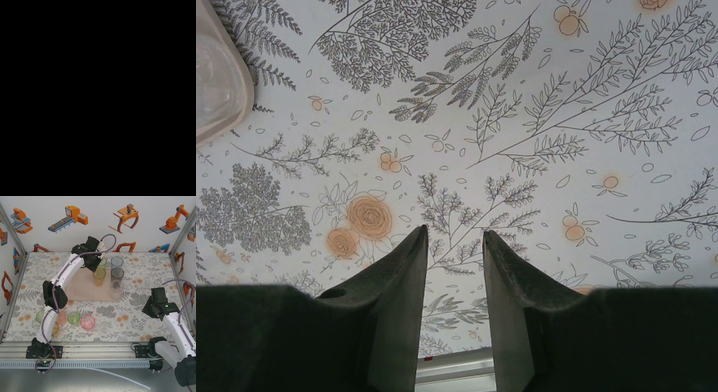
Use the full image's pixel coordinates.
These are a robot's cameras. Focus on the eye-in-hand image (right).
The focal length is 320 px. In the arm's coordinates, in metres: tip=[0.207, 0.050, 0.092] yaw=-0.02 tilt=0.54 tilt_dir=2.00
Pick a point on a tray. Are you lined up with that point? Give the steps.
Tray: at (217, 73)
Going straight down, the gripper lands at: (487, 179)
Gap right in the image ≈ -0.194 m
Gap up in the image ≈ 0.069 m
Image right, in the arm's axes = (cos(yaw), sin(yaw)) = (cos(-0.02), sin(-0.02)) = (1.000, -0.020)
Image up, in the arm's axes = (-sin(yaw), cos(yaw)) = (0.020, 1.000)
Move = gap right · image right + gap up · image up = -0.194 · (1.000, -0.020) + 0.069 · (0.020, 1.000) = (-0.193, 0.073) m
Goal = tip + move = (0.207, 0.050) + (-0.193, 0.073) = (0.014, 0.123) m
Length of the move = √((-0.193)² + 0.073²) = 0.206 m
Lined up (within 0.02 m)? 0.206 ≥ 0.02, so no
